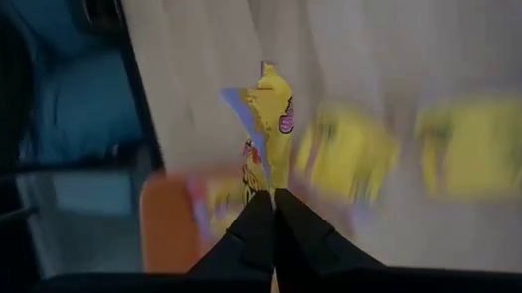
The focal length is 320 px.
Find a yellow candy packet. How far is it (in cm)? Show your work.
Location: (346, 159)
Edges: (304, 133), (385, 176)
Span in pixels = √((385 − 304)² + (176 − 133)²) = 92 px
Real span ≈ 7.4 cm
Distance = focal length × real span ÷ span in pixels = 320 × 7.4 ÷ 92 = 25.7 cm
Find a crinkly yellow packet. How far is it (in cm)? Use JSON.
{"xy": [261, 103], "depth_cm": 12.0}
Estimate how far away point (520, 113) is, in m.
0.218
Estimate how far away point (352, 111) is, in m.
0.271
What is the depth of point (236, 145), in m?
0.332
